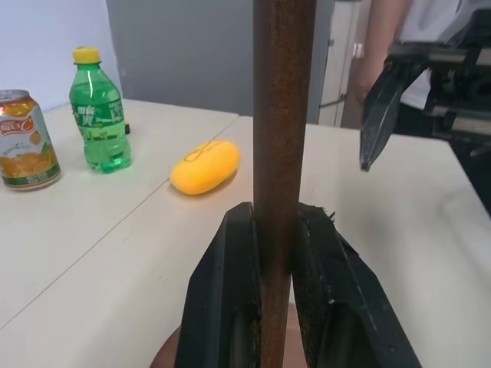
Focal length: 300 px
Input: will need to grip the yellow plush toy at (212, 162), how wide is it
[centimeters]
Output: about 5.5 cm
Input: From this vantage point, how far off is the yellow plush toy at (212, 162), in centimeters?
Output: about 36.8 cm
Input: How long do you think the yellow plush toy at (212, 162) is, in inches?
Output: about 3.7 in
